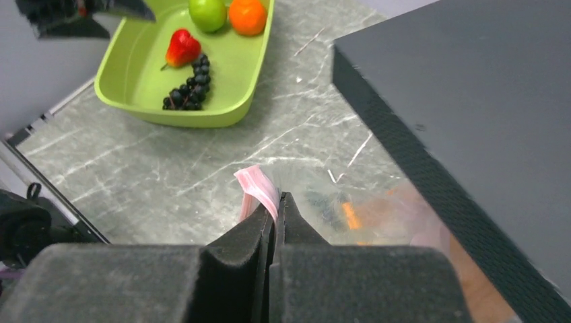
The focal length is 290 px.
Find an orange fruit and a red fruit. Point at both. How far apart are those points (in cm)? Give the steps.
Orange fruit: at (254, 19), depth ≈ 59.9 cm
Red fruit: at (183, 52), depth ≈ 56.9 cm
Difference in the image plane ≈ 15.7 cm
Depth difference = 59.9 - 56.9 = 3.0 cm
Distance = √(difference in the image plane² + depth difference²) = √(15.7² + 3.0²) = 16.0 cm
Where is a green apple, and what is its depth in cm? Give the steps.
Position in the image: (213, 13)
Edge pixels: (190, 16), (226, 16)
Size in the image = 226 - 190 = 36 px
Real size ≈ 7.2 cm
Distance from the camera = focal length · real size / size in the image = 290 · 7.2 / 36 = 58.0 cm
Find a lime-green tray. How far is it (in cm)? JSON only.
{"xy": [133, 87], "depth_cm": 56.8}
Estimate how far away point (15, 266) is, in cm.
37.2
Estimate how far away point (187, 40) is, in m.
0.563
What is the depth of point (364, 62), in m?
0.212
